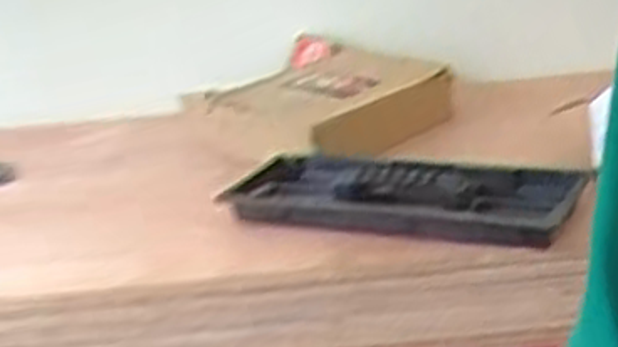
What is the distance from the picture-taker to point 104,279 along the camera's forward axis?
1091 mm

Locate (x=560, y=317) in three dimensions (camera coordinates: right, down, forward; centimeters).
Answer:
(25.8, 14.9, 108.7)

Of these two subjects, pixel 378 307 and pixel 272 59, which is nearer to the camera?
pixel 378 307

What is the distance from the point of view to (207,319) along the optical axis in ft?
3.572

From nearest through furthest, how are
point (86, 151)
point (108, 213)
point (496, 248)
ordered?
point (496, 248) → point (108, 213) → point (86, 151)

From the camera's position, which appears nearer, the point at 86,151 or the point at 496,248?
the point at 496,248

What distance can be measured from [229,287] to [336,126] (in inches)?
11.09

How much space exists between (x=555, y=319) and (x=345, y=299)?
0.218 m

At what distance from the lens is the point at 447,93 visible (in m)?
1.446

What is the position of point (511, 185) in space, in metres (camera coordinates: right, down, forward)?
(0.214, 0.012, 1.129)

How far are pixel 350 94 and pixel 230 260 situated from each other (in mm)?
356

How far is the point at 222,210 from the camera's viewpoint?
1.168 m

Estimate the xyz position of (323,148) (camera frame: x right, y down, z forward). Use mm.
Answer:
(17, -30, 1278)

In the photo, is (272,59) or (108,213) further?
(272,59)

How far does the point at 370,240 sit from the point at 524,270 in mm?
158

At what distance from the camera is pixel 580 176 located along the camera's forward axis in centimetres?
111.0

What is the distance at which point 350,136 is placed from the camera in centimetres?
130.6

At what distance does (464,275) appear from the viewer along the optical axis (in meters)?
1.067

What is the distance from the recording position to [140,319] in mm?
1098

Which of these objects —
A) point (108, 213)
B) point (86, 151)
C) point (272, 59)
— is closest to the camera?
point (108, 213)

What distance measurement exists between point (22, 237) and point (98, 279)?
0.188 meters

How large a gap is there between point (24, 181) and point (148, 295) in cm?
33.9

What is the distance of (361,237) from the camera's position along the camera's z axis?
42.96 inches
